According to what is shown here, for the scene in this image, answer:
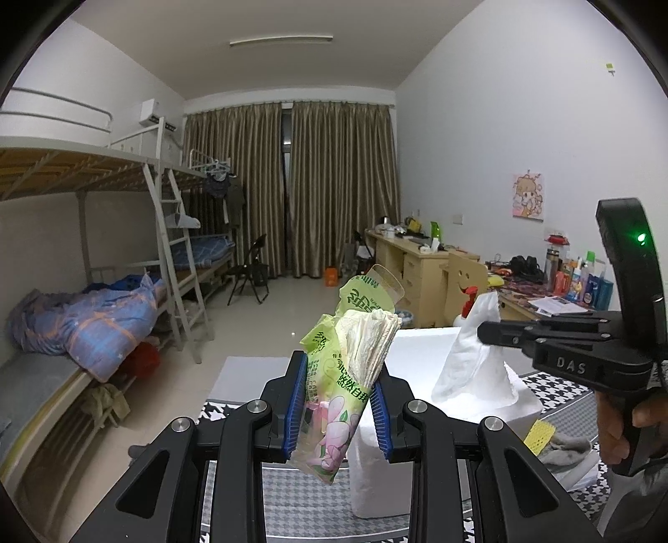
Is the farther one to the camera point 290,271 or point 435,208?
point 290,271

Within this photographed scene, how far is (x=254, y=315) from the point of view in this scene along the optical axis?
8.188ft

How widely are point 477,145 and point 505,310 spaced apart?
1.54m

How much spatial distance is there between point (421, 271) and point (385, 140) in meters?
2.61

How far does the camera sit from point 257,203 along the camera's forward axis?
11.322ft

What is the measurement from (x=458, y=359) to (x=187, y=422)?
19.8 centimetres

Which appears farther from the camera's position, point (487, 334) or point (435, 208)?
point (435, 208)

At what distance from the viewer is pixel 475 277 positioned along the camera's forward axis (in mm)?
1112

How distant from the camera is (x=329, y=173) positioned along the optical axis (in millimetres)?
3449

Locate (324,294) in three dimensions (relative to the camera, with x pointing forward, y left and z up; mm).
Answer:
(3146, 143, -37)

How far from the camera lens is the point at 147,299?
1.16 m

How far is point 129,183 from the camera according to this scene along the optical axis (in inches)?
64.73

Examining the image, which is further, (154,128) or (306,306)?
(306,306)

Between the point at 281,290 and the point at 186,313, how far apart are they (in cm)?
148.2

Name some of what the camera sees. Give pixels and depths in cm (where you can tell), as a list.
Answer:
- grey cloth (562, 449)
- tissue pack (334, 401): 10.0 cm
- white tissue (472, 359): 18.5 cm

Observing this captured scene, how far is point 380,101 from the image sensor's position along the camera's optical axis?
3.16 m

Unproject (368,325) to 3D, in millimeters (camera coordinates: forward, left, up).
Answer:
(99, -12, -13)

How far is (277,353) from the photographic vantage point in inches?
73.00
